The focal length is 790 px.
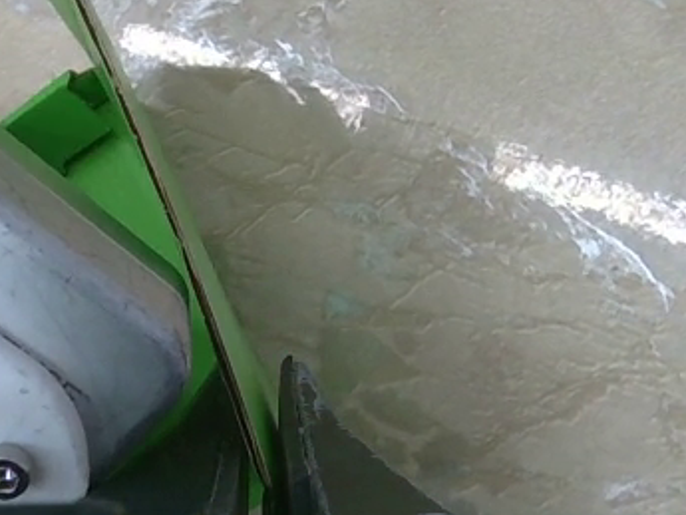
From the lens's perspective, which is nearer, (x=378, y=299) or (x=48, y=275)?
(x=48, y=275)

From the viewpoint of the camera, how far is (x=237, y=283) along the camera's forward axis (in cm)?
22.6

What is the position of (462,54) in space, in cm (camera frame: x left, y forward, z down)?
(-3.2, 21.5, -5.4)

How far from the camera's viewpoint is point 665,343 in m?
0.199

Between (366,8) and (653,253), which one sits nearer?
(653,253)

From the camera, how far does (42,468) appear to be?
83 millimetres

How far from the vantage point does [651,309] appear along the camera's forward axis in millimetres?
200

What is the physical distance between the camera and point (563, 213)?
0.678 feet

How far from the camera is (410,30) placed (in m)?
0.219

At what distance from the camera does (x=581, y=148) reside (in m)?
0.207

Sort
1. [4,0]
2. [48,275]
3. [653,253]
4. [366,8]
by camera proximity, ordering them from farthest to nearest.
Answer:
[4,0]
[366,8]
[653,253]
[48,275]

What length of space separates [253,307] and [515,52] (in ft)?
0.325

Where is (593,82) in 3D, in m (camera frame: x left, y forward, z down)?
(-0.063, 0.207, -0.044)

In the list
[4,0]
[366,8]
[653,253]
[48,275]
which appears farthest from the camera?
[4,0]

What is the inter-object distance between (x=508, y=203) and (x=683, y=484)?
0.266 feet

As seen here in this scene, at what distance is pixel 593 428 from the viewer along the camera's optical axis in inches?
7.93

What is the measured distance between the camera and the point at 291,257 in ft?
0.730

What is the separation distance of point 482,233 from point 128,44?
12.2 centimetres

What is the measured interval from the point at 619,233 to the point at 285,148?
3.63 inches

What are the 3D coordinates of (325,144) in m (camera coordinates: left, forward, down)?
(0.005, 0.222, -0.032)

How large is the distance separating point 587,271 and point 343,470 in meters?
0.131
